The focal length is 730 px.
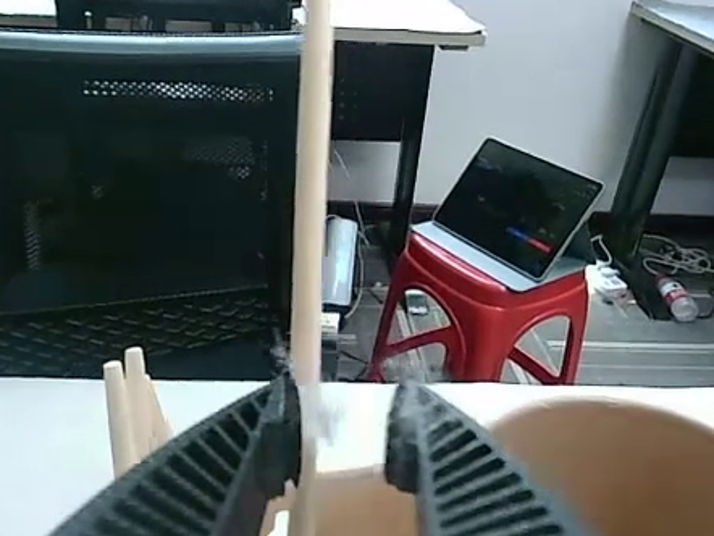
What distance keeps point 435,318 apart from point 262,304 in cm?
109.2

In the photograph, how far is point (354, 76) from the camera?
5.586ft

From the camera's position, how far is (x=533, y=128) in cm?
208.4

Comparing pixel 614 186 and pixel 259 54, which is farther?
pixel 614 186

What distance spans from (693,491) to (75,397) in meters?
0.355

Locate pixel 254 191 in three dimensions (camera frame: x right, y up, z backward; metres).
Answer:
(-0.080, 0.060, -0.567)

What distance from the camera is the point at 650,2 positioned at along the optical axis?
6.437 feet

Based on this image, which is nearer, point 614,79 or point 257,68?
point 257,68

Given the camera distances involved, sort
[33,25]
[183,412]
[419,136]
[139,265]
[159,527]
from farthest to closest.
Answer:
1. [419,136]
2. [33,25]
3. [139,265]
4. [183,412]
5. [159,527]

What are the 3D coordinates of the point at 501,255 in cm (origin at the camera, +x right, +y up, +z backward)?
(24.5, 2.0, -124.0)

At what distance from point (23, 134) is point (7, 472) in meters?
0.221

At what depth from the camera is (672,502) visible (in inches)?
7.03

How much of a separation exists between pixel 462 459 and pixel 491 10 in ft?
6.585

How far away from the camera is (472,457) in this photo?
10.7cm

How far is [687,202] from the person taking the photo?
2.206 metres

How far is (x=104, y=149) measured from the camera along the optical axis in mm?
493

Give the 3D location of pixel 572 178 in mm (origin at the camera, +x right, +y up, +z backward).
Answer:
(351, 146, -1201)

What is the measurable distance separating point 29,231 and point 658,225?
2043 mm

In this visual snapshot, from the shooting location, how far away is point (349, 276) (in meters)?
0.820

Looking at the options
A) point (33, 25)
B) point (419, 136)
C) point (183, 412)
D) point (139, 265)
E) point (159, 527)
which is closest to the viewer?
point (159, 527)

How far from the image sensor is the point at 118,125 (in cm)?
47.5

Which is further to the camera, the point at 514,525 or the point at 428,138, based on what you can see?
the point at 428,138

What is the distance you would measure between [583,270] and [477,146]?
3.027 feet
